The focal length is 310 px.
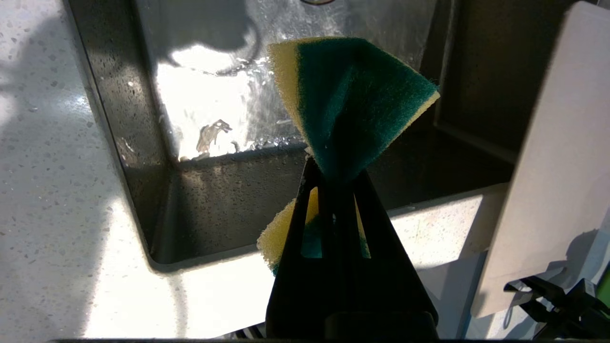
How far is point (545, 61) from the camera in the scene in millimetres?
393

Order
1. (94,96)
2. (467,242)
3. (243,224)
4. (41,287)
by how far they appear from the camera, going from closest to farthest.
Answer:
(94,96) < (41,287) < (243,224) < (467,242)

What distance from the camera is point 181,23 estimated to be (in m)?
0.389

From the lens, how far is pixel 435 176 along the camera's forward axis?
0.437m

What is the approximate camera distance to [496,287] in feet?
1.457

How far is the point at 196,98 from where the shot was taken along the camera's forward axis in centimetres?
42.8

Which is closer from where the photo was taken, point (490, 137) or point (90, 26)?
point (90, 26)

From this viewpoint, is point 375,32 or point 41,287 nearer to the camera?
point 41,287

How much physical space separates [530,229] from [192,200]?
0.452m

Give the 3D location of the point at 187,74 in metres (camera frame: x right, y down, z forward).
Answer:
(-0.154, -0.138, 0.412)

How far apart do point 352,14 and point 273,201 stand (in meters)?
0.308

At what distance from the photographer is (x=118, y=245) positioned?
253 mm

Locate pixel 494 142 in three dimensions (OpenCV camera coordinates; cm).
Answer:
(30.3, -5.5, 48.0)

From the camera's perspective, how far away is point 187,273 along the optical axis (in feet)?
0.941

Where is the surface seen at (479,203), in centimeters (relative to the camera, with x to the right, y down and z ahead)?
(23.1, 3.5, 39.9)

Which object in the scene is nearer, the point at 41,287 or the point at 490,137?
the point at 41,287

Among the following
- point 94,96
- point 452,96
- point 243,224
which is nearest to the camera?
point 94,96

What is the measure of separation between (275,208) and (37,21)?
0.861 ft

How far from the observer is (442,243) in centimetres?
40.5

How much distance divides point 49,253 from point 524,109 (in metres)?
0.563

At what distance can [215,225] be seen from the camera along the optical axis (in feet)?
1.132

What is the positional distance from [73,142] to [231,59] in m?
0.262

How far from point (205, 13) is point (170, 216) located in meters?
0.262
